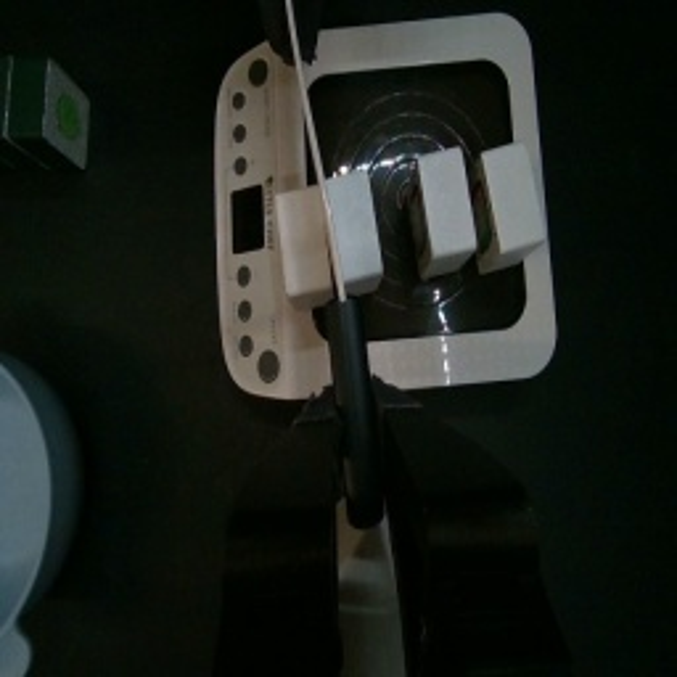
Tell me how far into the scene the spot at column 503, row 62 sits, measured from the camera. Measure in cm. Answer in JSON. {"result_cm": 19.6}
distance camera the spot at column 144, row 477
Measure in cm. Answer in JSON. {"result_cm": 19.8}
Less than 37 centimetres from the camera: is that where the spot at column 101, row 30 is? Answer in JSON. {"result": true}
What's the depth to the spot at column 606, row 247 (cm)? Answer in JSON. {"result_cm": 19.9}
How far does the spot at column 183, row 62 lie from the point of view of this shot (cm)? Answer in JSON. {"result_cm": 21.5}
